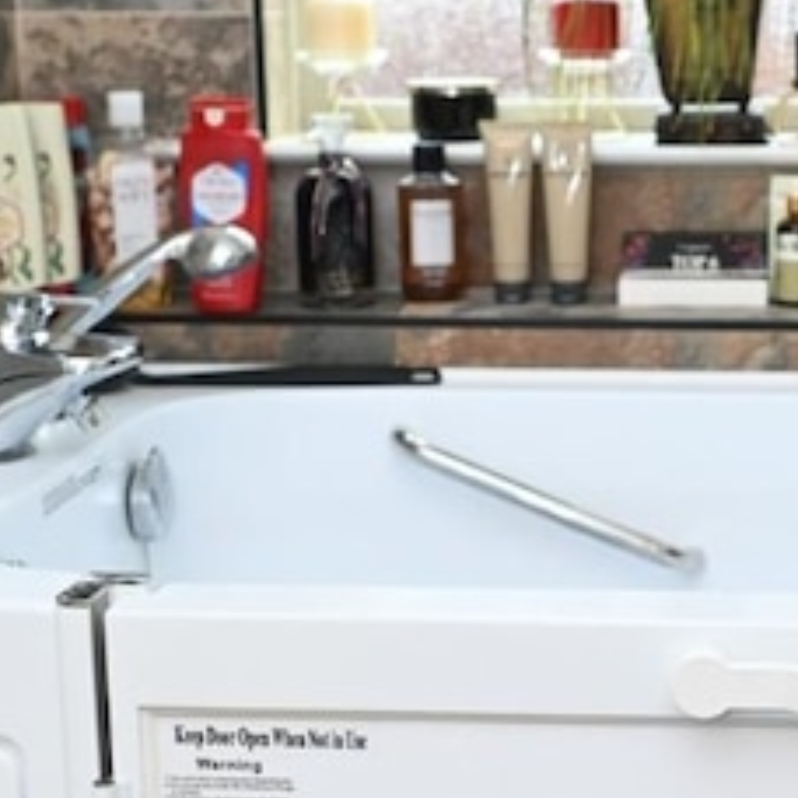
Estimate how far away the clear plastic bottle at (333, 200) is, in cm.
255.5
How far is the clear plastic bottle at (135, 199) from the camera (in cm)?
252.0
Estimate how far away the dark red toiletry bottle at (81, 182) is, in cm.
264.1
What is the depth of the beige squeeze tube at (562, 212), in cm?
253.3
